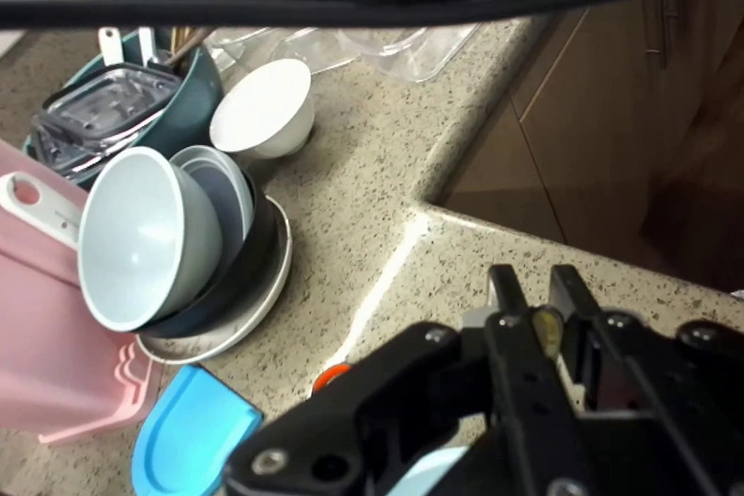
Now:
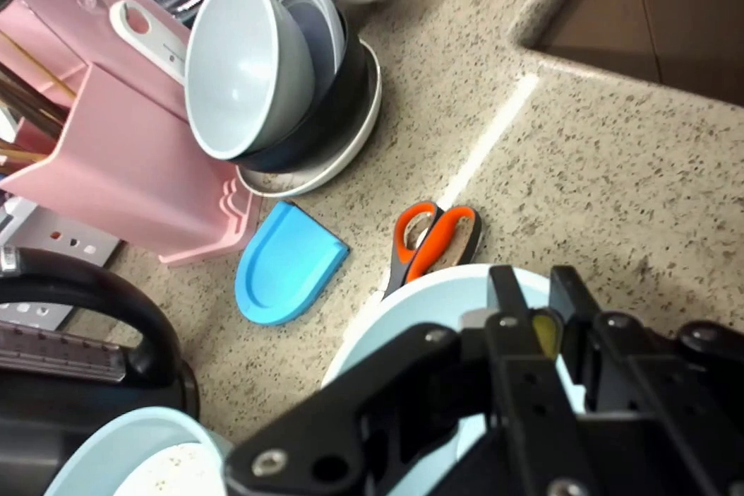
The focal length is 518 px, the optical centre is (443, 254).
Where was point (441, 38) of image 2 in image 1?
[349, 193]
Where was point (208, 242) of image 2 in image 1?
[99, 417]
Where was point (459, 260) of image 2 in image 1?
hidden
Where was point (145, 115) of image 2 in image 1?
[29, 288]
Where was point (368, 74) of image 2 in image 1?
[278, 230]
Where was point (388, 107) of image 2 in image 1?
[299, 261]
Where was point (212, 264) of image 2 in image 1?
[104, 440]
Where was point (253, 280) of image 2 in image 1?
[153, 458]
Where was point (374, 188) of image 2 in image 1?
[288, 346]
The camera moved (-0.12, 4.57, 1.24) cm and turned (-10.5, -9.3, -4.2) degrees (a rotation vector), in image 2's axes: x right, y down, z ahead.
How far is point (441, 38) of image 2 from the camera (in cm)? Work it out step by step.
Match in image 1: (349, 193)
Lens distortion: small
Corrected for the turn = (349, 193) rotated by (10.5, 9.3, 4.2) degrees = (441, 91)
Parallax in y = 91 - 38 = 53 px
Pixels from centre = 91 - 254 = -163 px
Depth = (focal length * move down - pixels from centre * move ahead) / parallax = (518 * 4.57 - (-163) * 1.24) / 53 = (2367.26 - (-202.12)) / 53 = 2569.38 / 53 = 48.5 cm
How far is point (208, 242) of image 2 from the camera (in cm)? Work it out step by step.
Match in image 1: (99, 417)
Lens distortion: small
Corrected for the turn = (99, 417) rotated by (10.5, 9.3, 4.2) degrees = (212, 288)
Parallax in y = 288 - 242 = 46 px
Pixels from centre = 288 - 254 = 34 px
Depth = (focal length * move down - pixels from centre * move ahead) / parallax = (518 * 4.57 - 34 * 1.24) / 46 = (2367.26 - 42.16) / 46 = 2325.1 / 46 = 50.5 cm
